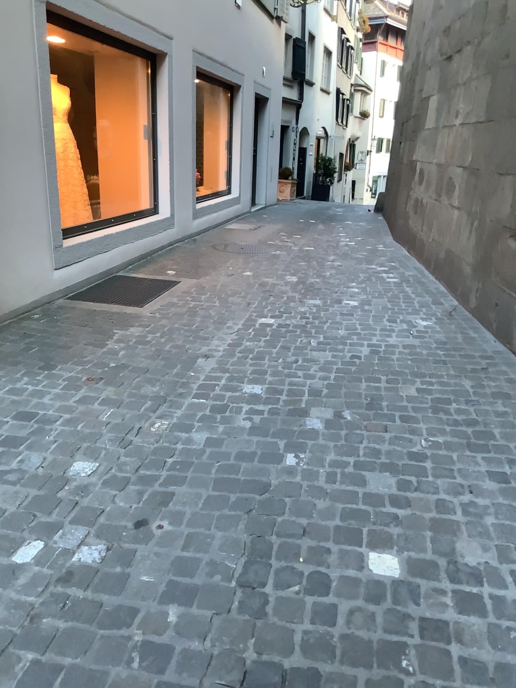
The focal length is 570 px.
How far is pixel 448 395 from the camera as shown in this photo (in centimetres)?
286

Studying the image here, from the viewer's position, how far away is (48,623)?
1535 mm

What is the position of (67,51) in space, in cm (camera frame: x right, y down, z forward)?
(-140, -210, 421)

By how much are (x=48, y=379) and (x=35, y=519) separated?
118cm

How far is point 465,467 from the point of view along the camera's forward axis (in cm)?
223

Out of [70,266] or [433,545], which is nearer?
[433,545]

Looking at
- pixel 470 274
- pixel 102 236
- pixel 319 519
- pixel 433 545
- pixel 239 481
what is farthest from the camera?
pixel 102 236

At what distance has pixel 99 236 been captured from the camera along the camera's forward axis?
16.1 feet

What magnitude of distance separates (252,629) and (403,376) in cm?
186

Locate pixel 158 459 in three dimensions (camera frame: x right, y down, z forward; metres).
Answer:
(-0.40, 0.50, 2.32)

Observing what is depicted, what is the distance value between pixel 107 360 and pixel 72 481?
121 cm

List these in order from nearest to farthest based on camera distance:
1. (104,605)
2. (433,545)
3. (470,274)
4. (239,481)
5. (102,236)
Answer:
(104,605) → (433,545) → (239,481) → (470,274) → (102,236)

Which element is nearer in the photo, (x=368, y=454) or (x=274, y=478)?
(x=274, y=478)

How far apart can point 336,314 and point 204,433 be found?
1.94 meters

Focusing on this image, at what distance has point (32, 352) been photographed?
3.34 metres

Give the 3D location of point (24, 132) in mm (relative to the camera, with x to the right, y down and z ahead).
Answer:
(-1512, -1330, 3711)

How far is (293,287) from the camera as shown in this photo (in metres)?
4.95

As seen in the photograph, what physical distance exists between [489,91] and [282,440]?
334 cm

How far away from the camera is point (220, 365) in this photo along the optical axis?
3.26 m

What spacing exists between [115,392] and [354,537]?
1.50m

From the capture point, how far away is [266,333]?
12.4ft

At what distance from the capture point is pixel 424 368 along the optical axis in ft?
10.5

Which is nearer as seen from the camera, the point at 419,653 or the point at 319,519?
the point at 419,653
